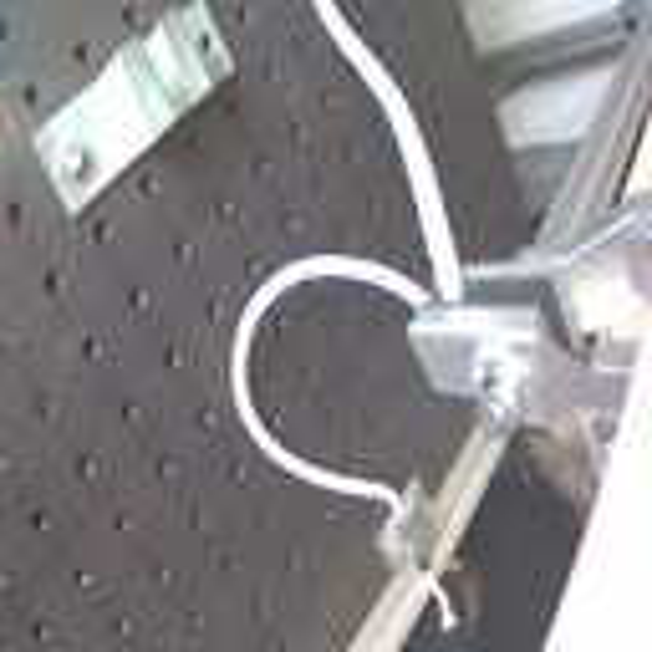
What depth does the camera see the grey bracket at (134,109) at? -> 19.3 centimeters
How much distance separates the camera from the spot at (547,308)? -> 12.2 centimeters
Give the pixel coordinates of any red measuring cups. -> This photo doesn't show any red measuring cups.
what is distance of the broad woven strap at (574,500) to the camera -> The camera can't see the broad woven strap from here.
